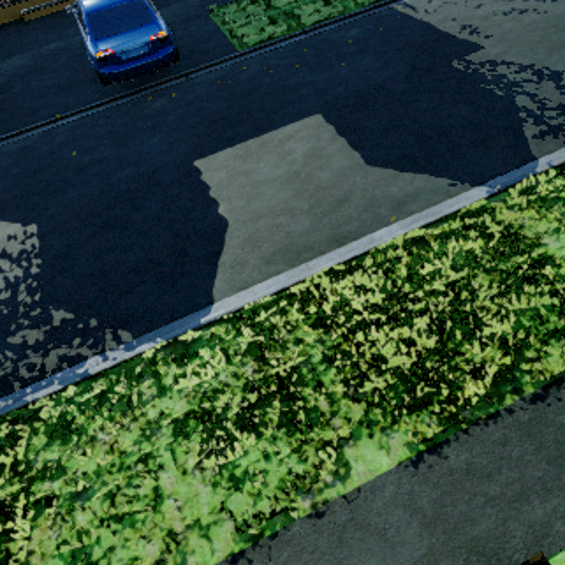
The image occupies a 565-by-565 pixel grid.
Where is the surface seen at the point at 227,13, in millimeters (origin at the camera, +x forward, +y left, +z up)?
(13954, 1267, 6635)

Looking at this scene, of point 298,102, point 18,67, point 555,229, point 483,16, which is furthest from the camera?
point 18,67

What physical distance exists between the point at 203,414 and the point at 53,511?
1.61 meters

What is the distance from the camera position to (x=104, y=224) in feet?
29.6

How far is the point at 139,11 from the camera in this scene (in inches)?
507

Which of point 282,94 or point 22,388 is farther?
point 282,94

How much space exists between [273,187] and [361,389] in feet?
13.2

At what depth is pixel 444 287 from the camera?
253 inches

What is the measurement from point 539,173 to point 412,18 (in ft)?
19.9

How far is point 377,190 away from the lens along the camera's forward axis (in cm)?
805

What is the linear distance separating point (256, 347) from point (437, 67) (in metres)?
6.69

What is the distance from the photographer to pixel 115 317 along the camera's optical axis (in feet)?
24.7

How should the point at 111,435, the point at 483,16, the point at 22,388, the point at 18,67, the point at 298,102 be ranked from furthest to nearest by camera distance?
1. the point at 18,67
2. the point at 483,16
3. the point at 298,102
4. the point at 22,388
5. the point at 111,435

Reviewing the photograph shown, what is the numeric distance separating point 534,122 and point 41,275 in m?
7.69

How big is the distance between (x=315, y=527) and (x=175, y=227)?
502 cm

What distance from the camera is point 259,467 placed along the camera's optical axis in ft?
17.9

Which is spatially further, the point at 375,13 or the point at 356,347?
the point at 375,13

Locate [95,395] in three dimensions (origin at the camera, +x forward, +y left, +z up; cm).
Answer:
(672, 207, -127)

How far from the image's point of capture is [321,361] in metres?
6.16

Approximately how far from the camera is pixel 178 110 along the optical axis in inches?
439

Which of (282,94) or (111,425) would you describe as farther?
(282,94)

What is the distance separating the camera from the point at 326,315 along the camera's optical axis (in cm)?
653

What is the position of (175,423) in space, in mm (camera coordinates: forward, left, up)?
(6107, 1084, -1467)
